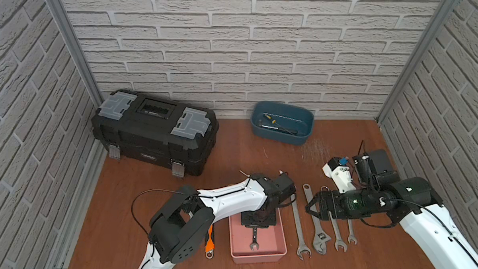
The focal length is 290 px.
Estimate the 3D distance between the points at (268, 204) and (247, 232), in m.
0.260
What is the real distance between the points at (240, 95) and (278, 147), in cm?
26.5
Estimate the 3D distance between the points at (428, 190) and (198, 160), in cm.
63.5
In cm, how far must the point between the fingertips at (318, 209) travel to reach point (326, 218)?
9.3
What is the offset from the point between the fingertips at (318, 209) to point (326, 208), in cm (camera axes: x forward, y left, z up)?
-9.2, 0.9, 2.2
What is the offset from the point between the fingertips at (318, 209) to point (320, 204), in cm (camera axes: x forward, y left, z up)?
-9.0, 2.1, 3.0
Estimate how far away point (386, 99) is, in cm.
118.1
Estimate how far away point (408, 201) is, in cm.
49.4
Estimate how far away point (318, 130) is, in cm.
119.0
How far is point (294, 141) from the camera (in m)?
1.144
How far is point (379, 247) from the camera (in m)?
0.884
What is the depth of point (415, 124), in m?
1.046
